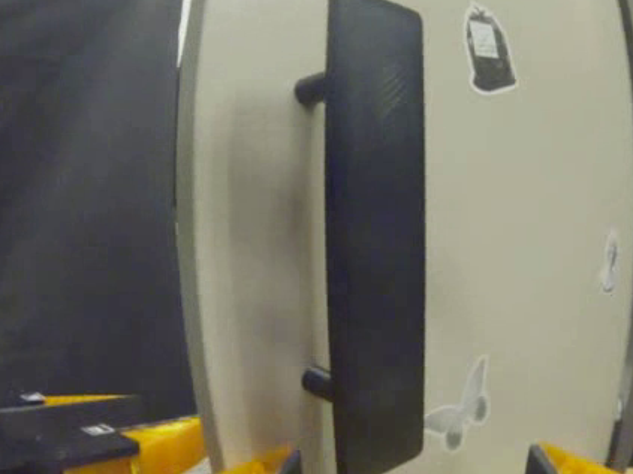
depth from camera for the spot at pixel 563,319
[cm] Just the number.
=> 25.6
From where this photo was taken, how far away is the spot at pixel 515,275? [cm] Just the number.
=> 22.1
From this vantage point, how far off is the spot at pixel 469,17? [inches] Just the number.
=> 7.7
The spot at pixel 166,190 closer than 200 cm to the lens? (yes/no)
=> Yes.
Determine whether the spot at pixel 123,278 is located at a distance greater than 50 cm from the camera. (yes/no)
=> Yes.
